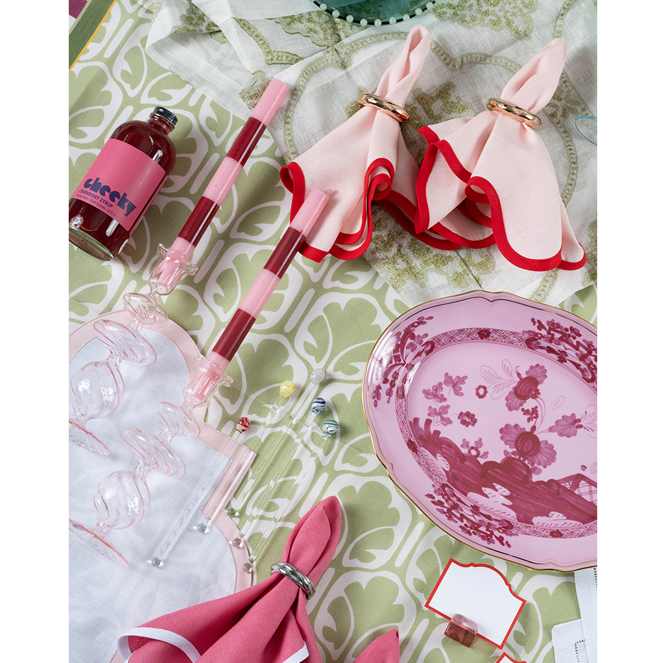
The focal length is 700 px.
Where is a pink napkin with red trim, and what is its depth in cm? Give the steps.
Pixel: (360, 165)
Opposite edges: (314, 258), (426, 29)
Apparent size = √((426 - 314)² + (258 - 29)²) = 255 px
Actual size ≈ 26.4 cm
Depth = focal length × actual size / apparent size = 700 × 26.4 / 255 = 72.5 cm
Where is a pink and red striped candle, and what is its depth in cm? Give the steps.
Pixel: (230, 168)
Opposite edges: (180, 251), (281, 81)
Apparent size = √((281 - 180)² + (251 - 81)²) = 198 px
Actual size ≈ 20.6 cm
Depth = focal length × actual size / apparent size = 700 × 20.6 / 198 = 72.8 cm
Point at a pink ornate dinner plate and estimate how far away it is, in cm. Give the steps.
Pixel: (492, 424)
Opposite edges: (428, 303), (568, 570)
Apparent size = √((568 - 428)² + (570 - 303)²) = 301 px
Actual size ≈ 31.4 cm
Depth = focal length × actual size / apparent size = 700 × 31.4 / 301 = 73.0 cm
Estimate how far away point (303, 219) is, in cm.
70.9
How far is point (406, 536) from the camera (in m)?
0.723
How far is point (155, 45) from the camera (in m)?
0.758
